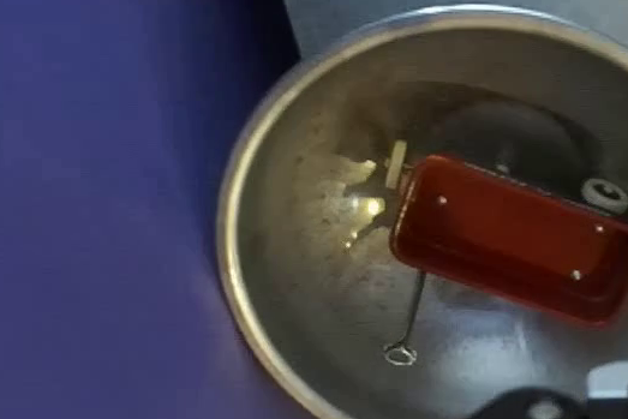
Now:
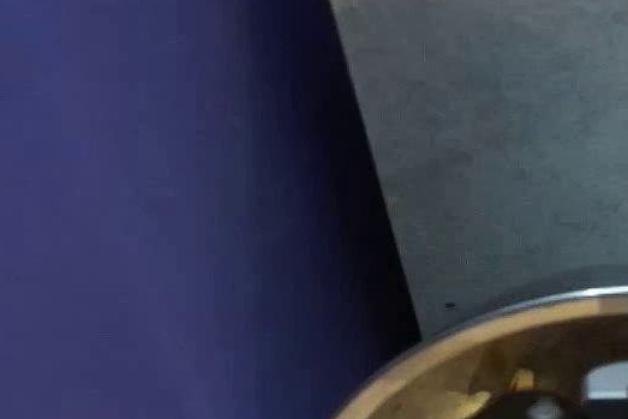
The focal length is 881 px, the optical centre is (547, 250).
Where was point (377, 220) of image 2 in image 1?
[283, 32]
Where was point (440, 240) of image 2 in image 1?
[329, 35]
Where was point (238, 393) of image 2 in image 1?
[176, 114]
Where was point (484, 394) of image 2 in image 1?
[370, 159]
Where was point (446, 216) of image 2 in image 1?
[332, 14]
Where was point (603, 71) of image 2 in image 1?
out of view
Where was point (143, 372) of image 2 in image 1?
[108, 67]
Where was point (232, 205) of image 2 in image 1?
out of view
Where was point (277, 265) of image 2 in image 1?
[203, 35]
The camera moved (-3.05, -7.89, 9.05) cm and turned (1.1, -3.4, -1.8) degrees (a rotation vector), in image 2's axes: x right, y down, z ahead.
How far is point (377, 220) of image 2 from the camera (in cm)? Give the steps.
In image 1: (283, 32)
Lens distortion: small
Corrected for the turn = (283, 32) rotated by (-1.1, 3.4, 1.8) degrees = (347, 46)
Parallax in y = 46 - 220 = -174 px
Pixels from centre = 46 - 250 = -204 px
Depth = (focal length * move down - pixels from centre * move ahead) / parallax = (881 * (-7.89) - (-204) * 9.05) / (-174) = (-6951.09 - (-1846.2)) / (-174) = -5104.89 / (-174) = 29.3 cm
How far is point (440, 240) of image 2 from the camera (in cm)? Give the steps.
In image 1: (329, 35)
Lens distortion: small
Corrected for the turn = (329, 35) rotated by (-1.1, 3.4, 1.8) degrees = (391, 50)
Parallax in y = 50 - 240 = -190 px
Pixels from centre = 50 - 250 = -200 px
Depth = (focal length * move down - pixels from centre * move ahead) / parallax = (881 * (-7.89) - (-200) * 9.05) / (-190) = (-6951.09 - (-1810)) / (-190) = -5141.09 / (-190) = 27.1 cm
